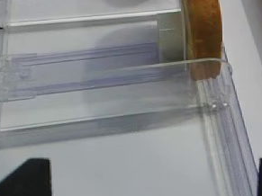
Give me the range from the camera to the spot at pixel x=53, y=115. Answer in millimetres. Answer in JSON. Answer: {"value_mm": 331}
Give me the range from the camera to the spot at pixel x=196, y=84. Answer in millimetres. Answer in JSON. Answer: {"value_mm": 334}
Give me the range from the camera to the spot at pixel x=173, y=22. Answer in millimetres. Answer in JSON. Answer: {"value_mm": 312}
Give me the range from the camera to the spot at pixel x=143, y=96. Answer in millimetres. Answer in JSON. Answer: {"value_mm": 333}
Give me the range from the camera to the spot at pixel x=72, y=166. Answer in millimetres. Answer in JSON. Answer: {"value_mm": 307}
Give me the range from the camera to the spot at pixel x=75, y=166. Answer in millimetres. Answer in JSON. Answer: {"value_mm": 307}
